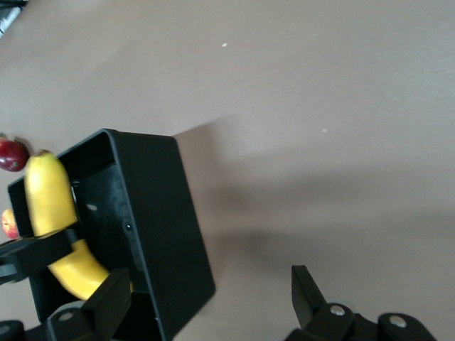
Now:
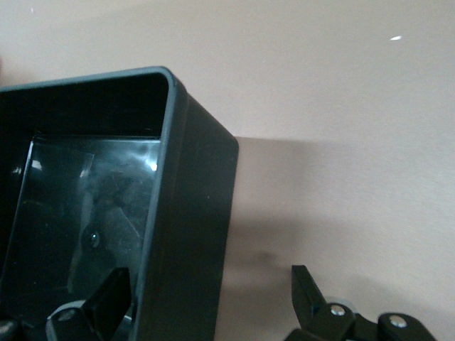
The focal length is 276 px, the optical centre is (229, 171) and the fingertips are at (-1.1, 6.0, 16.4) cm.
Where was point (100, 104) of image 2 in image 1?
[92, 153]
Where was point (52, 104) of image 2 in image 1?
[70, 162]
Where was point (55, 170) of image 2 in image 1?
[91, 197]
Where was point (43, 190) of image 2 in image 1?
[91, 212]
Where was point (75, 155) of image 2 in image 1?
[97, 183]
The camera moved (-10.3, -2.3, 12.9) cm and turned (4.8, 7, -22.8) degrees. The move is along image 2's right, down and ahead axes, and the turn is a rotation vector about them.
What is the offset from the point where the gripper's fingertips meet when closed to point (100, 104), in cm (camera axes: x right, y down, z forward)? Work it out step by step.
Same point in image 1: (92, 153)
Lens distortion: small
With the camera's turn undone = (92, 153) rotated by (-4.8, -7, 22.8) degrees = (64, 114)
Parallax in x = 64 - 100 = -36 px
Pixels from centre = 64 - 229 = -165 px
Depth = (focal length * move right - pixels from centre * move ahead) / parallax = (276 * (-10.3) - (-165) * 12.9) / (-36) = (-2842.8 - (-2128.5)) / (-36) = -714.3 / (-36) = 19.8 cm
Right of the camera = (x - centre x) * depth / focal length = (100 - 229) * 19.8 / 276 = -9.3 cm
Down from the camera = (y - centre y) * depth / focal length = (104 - 171) * 19.8 / 276 = -4.8 cm
From the fingertips = (right, down, depth) - fingertips = (-9.3, -4.8, 19.8) - (-1.1, 6.0, 16.4) = (-8.2, -10.8, 3.4) cm
Between the fingers? no
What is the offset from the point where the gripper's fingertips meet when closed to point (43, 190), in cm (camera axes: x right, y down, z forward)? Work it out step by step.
Same point in image 1: (91, 212)
Lens distortion: small
With the camera's turn undone = (91, 212) rotated by (-4.8, -7, 22.8) degrees = (35, 170)
Parallax in y = 170 - 190 = -20 px
Pixels from centre = 170 - 171 = -1 px
Depth = (focal length * move down - pixels from centre * move ahead) / parallax = (276 * (-2.3) - (-1) * 12.9) / (-20) = (-634.8 - (-12.9)) / (-20) = -621.9 / (-20) = 31.1 cm
Right of the camera ~ -21.2 cm
Down from the camera ~ 2.2 cm
From the fingertips = (right, down, depth) - fingertips = (-21.2, 2.2, 31.1) - (-1.1, 6.0, 16.4) = (-20.1, -3.8, 14.7) cm
Between the fingers? no
